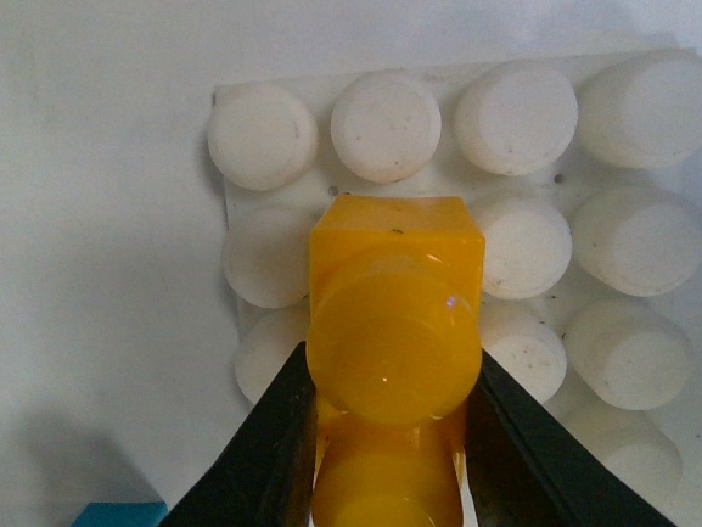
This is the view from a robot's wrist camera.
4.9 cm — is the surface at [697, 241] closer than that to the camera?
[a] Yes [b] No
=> b
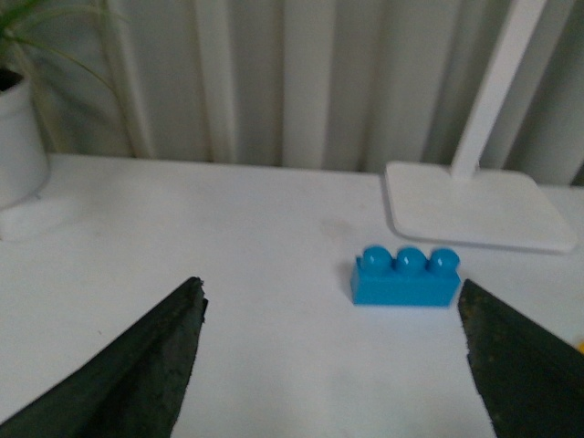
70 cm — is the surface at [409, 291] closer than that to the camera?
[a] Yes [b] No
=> a
